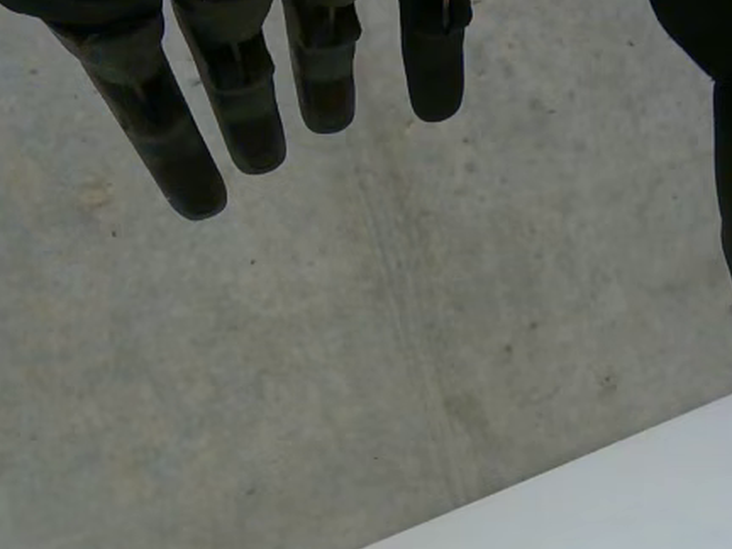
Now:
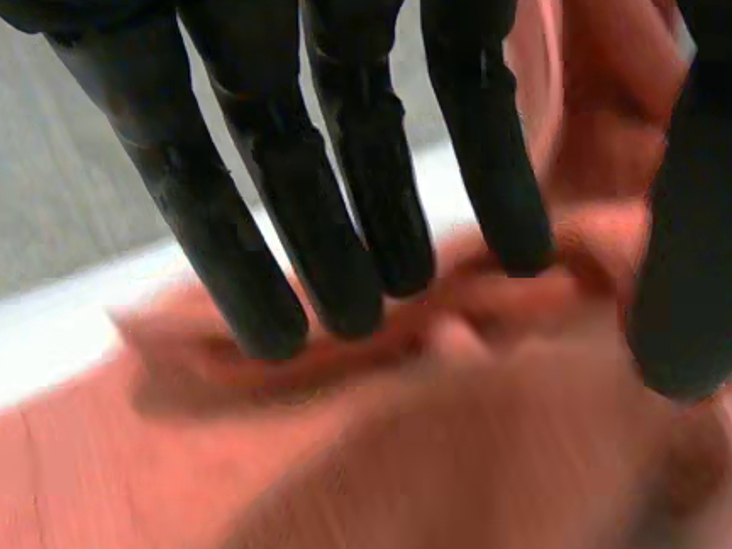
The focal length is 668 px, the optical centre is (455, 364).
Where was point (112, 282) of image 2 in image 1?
[475, 540]
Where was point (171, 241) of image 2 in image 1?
[514, 487]
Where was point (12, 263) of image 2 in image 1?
[382, 510]
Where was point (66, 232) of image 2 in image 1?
[427, 481]
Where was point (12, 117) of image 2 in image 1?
[400, 383]
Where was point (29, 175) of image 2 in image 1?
[406, 432]
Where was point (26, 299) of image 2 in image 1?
[394, 548]
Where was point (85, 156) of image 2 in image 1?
[451, 413]
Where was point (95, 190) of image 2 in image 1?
[455, 442]
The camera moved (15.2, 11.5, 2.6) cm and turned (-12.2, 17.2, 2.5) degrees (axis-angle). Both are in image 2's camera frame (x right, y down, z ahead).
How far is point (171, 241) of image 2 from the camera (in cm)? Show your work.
In image 1: (514, 487)
Lens distortion: small
With the camera's turn undone = (514, 487) rotated by (12.2, -17.2, -2.5) degrees = (313, 345)
Disparity in x = 313 − 171 = 142 px
Pixels from centre = 313 − 455 = -142 px
Depth = (focal length × move right − pixels from centre × move ahead) / disparity = (668 × 15.2 − (-142) × 2.6) / 142 = (10153.6 − (-369.2)) / 142 = 10522.8 / 142 = 74.1 cm
